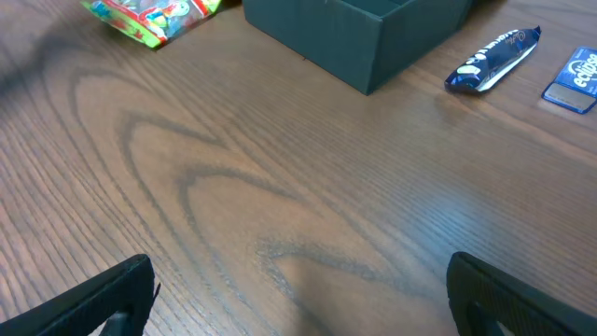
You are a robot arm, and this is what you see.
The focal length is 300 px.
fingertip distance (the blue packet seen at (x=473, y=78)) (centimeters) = 28
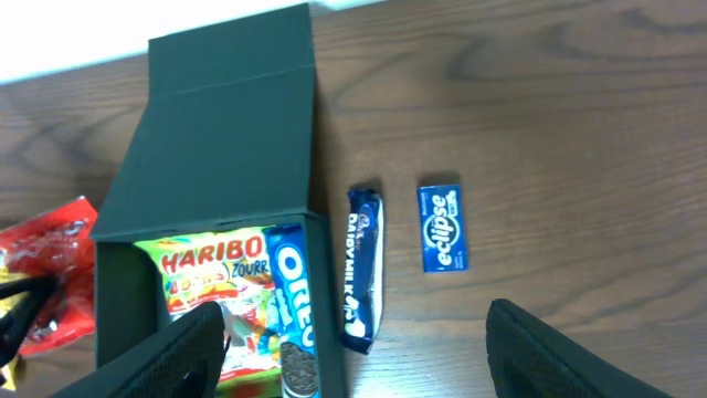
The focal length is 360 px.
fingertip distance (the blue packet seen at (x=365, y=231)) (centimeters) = 24
